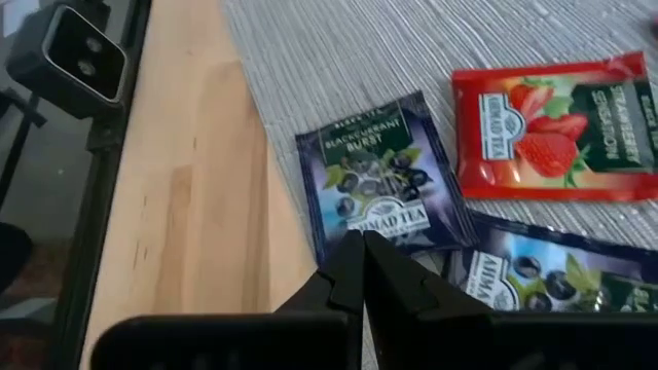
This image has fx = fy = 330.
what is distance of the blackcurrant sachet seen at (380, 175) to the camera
About 15.0 cm

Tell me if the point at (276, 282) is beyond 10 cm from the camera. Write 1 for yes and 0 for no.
1

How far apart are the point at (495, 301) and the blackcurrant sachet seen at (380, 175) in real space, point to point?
About 6.7 cm

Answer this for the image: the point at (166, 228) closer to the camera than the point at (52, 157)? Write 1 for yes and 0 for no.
1

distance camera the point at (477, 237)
About 12.9 cm

